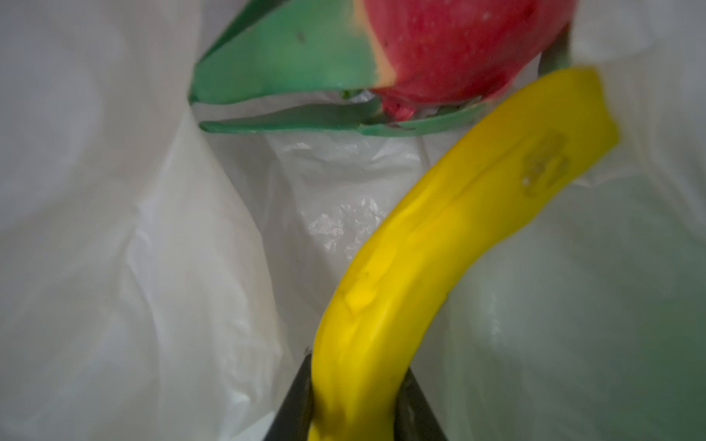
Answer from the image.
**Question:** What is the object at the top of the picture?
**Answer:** A red and green fake dragon fruit

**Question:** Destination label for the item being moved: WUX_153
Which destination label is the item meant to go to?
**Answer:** WUX_153

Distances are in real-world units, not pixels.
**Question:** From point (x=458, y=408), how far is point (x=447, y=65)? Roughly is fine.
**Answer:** 14 centimeters.

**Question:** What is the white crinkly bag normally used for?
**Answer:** Holding or carrying things

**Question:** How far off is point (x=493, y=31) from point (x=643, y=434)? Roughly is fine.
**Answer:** 18 centimeters.

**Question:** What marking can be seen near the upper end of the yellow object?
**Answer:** There is a faint, dark, roundish smudge on its surface.

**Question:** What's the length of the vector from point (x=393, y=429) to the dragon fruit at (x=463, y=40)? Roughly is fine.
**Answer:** 10 centimeters.

